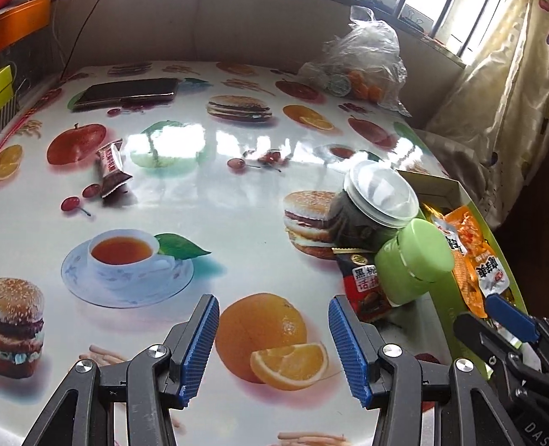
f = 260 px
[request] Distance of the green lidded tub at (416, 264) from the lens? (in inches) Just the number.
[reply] 6.4
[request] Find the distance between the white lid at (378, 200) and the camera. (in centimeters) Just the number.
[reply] 18.7
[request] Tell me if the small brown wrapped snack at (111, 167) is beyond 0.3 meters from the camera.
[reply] No.
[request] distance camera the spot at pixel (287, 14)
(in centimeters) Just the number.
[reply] 42.6
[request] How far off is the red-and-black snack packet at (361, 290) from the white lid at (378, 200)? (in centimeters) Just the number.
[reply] 7.0
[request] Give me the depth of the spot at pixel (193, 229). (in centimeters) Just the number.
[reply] 20.2
